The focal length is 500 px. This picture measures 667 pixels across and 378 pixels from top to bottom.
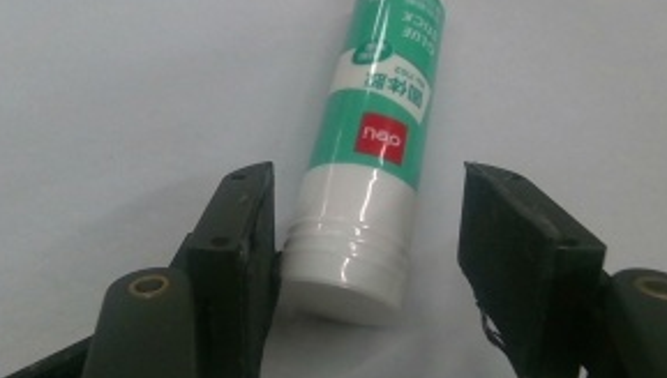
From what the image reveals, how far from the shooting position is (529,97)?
0.150 meters

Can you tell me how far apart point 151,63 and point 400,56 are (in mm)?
67

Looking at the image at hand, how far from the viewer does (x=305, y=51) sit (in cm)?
14.3

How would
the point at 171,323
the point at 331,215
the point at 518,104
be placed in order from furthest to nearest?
the point at 518,104 → the point at 331,215 → the point at 171,323

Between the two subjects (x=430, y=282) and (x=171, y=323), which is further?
(x=430, y=282)

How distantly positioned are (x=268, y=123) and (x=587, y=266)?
0.085 metres

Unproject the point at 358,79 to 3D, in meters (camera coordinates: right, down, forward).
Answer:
(0.006, -0.025, 0.113)

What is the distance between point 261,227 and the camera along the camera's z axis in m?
0.083

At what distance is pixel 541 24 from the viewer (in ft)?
0.539

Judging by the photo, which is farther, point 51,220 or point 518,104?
point 518,104

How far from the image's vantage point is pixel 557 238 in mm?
71

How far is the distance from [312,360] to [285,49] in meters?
0.085

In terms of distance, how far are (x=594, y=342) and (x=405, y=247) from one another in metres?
0.038

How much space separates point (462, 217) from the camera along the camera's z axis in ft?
0.328

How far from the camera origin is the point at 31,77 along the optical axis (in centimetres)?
12.5

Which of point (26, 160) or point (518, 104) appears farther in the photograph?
point (518, 104)

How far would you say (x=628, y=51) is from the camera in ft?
0.544

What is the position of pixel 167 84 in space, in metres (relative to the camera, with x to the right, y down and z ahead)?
(-0.044, -0.028, 0.131)

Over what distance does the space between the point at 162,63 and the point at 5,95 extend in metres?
0.039

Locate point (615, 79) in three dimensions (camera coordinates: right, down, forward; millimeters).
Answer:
(88, -34, 159)

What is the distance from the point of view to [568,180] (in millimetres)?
139

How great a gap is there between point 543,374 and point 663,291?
21mm

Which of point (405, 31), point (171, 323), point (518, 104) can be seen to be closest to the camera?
point (171, 323)
